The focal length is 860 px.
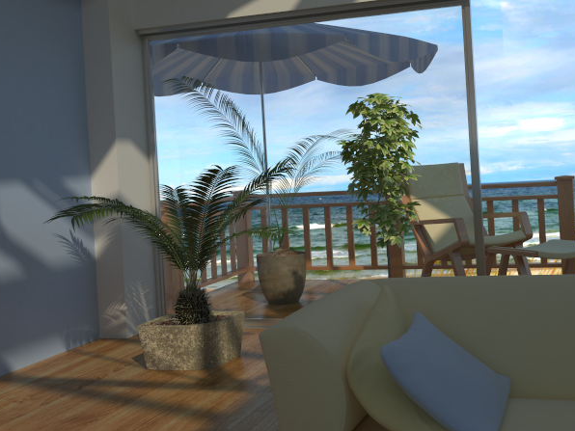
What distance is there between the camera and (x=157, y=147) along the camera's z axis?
19.0ft

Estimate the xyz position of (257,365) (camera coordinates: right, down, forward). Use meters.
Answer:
(-0.16, 0.79, 4.54)

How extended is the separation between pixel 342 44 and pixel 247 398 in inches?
93.9

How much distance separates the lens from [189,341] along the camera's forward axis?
4.49 meters

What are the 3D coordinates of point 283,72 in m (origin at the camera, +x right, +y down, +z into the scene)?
(-0.03, -0.91, 5.43)

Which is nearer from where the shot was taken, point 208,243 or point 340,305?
point 340,305

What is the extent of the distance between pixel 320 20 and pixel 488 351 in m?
3.19

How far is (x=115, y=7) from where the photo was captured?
543 cm

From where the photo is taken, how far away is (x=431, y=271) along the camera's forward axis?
521 cm

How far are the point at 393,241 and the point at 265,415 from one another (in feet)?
4.10

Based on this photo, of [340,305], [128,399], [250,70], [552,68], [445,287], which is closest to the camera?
[340,305]

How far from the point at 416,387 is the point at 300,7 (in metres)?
3.59

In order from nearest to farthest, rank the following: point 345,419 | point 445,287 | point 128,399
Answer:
1. point 345,419
2. point 445,287
3. point 128,399

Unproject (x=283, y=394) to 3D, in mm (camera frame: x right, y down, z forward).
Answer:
(-11, 446, 2168)

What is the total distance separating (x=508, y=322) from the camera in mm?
2594

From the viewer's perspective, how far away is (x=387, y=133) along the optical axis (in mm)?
4619

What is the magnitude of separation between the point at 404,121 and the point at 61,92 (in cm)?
210

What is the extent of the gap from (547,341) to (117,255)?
136 inches

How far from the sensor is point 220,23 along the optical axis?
5465 millimetres

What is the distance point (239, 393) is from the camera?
4016 millimetres

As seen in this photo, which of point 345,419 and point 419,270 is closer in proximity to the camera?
point 345,419

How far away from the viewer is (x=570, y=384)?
2.50 metres
